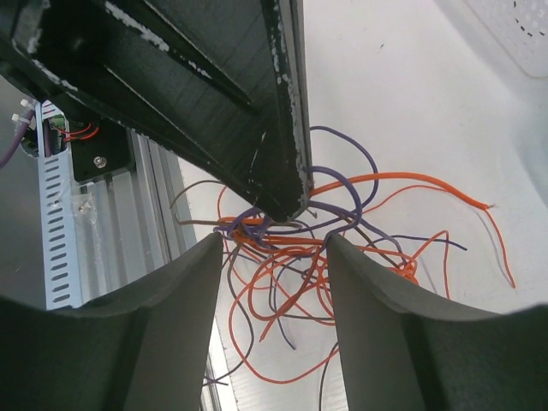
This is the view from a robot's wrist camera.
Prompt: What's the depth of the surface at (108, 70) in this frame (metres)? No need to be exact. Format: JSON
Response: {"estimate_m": 0.08}

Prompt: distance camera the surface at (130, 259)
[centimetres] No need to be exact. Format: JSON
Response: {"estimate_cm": 35}

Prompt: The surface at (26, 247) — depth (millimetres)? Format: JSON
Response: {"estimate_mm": 364}

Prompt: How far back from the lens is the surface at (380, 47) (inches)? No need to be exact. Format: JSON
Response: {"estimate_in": 16}

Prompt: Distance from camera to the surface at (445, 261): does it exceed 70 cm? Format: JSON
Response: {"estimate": false}

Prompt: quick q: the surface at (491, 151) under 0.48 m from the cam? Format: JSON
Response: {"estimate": true}

